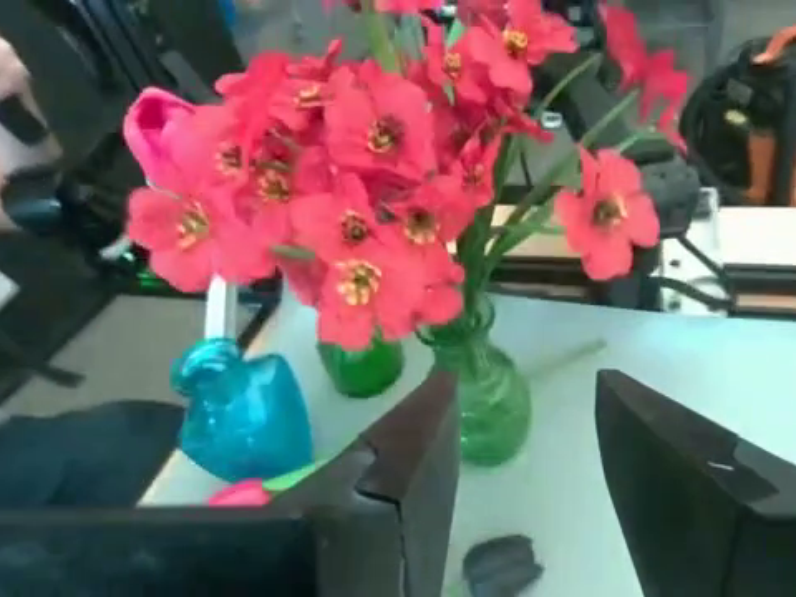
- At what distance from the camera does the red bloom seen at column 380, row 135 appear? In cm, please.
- 15.4 cm
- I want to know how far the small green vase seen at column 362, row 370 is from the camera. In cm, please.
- 44.3 cm
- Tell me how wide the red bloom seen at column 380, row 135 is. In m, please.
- 0.030 m
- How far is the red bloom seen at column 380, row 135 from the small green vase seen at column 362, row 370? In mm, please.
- 314 mm
